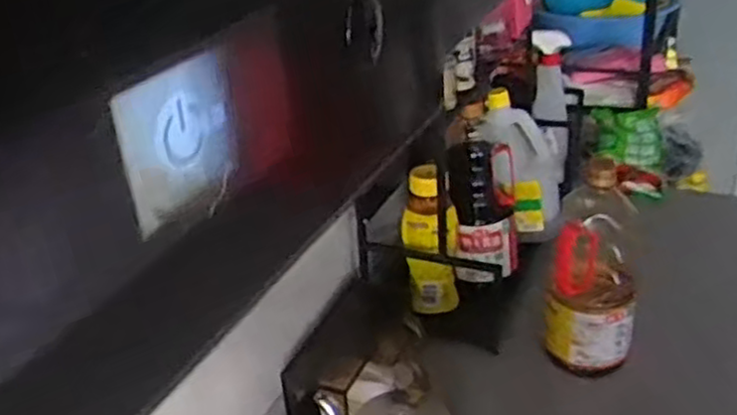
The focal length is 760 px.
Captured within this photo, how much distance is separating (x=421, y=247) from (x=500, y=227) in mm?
129

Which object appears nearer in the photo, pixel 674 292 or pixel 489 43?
pixel 489 43

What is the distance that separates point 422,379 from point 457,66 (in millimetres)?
425

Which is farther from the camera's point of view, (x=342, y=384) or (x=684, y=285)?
(x=684, y=285)

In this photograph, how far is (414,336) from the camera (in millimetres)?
1046

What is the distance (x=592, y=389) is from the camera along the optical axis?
5.081ft

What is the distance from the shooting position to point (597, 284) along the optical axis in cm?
97.2

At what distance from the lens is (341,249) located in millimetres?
1039

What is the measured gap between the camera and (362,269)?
1053mm

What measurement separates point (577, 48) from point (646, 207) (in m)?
0.465

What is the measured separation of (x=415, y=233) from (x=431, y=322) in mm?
179

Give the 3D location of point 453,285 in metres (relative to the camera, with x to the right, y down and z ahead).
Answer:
(0.124, 0.113, 1.102)

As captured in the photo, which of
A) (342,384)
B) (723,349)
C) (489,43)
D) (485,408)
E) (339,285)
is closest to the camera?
(342,384)

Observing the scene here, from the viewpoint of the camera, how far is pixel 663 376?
1453mm

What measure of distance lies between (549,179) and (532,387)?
1.787 feet

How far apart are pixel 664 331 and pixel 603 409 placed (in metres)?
0.245

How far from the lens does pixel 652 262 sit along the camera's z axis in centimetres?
135.2

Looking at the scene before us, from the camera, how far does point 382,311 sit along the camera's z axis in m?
1.048

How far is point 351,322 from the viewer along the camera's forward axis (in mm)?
1038

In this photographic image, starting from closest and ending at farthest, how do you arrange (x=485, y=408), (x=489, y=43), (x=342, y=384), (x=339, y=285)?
(x=342, y=384) → (x=339, y=285) → (x=489, y=43) → (x=485, y=408)

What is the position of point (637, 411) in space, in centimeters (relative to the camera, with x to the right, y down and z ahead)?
(53.5, 40.7, 150.9)

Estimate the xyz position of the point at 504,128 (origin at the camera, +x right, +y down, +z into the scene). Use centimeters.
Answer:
(21.8, -12.7, 122.0)
